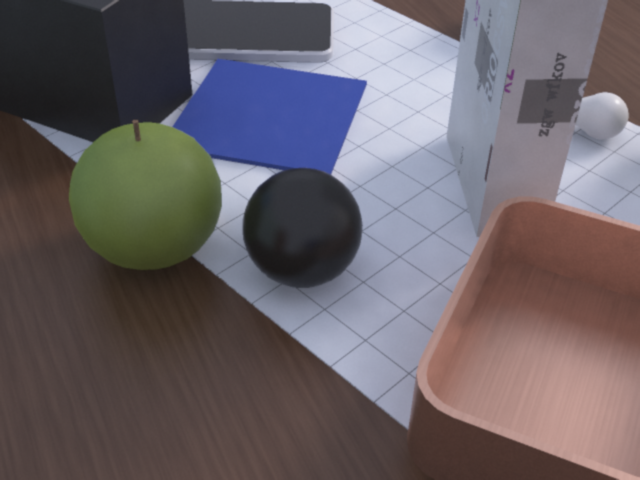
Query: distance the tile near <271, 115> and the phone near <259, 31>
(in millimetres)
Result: Around 95 millimeters.
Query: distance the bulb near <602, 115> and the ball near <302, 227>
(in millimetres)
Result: Around 216 millimeters.
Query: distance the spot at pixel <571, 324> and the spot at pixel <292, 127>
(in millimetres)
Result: Around 204 millimeters.
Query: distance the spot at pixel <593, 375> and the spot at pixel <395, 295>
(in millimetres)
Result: Around 97 millimeters.
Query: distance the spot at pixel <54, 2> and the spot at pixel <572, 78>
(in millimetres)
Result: Around 262 millimeters.
